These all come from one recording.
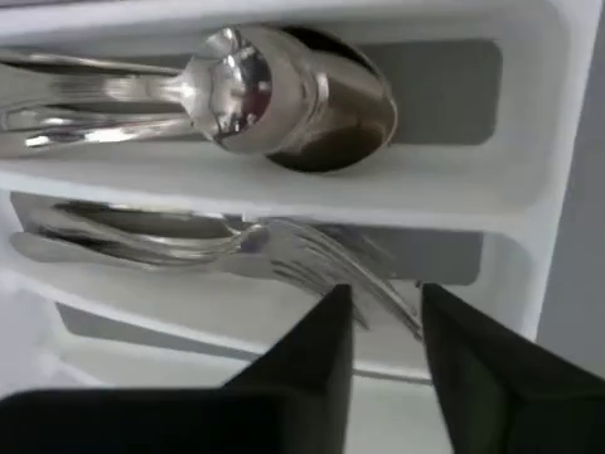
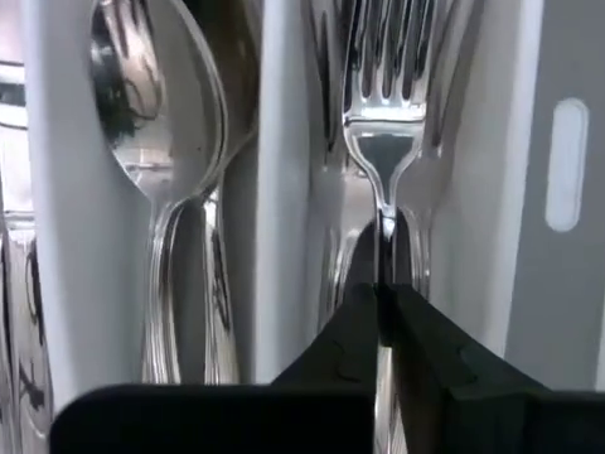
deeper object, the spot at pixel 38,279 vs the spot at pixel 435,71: The spot at pixel 38,279
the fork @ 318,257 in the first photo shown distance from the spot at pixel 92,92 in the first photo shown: 10 centimeters
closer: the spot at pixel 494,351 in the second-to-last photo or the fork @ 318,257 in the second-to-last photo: The spot at pixel 494,351 in the second-to-last photo
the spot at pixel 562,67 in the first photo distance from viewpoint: 9 centimeters
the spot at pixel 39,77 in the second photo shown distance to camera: 11 centimeters
